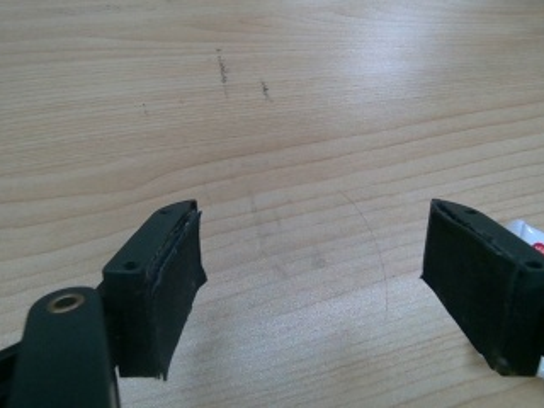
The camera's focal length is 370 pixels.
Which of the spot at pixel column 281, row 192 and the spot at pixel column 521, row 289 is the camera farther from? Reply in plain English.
Of the spot at pixel column 281, row 192 and the spot at pixel column 521, row 289, the one sitting further away is the spot at pixel column 281, row 192.
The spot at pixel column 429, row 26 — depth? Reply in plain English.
The range from the camera to the spot at pixel column 429, row 26 is 24.1 cm.
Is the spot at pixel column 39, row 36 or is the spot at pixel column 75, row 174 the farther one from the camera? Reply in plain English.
Given the spot at pixel column 39, row 36 and the spot at pixel column 75, row 174, the farther one from the lens is the spot at pixel column 39, row 36.
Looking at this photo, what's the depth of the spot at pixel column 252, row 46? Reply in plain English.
The camera is separated from the spot at pixel column 252, row 46 by 22.1 cm.
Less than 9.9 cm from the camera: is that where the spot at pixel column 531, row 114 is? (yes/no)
No
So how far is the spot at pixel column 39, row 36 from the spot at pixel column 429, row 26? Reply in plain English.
distance from the spot at pixel column 39, row 36 to the spot at pixel column 429, row 26 is roughly 24.2 cm
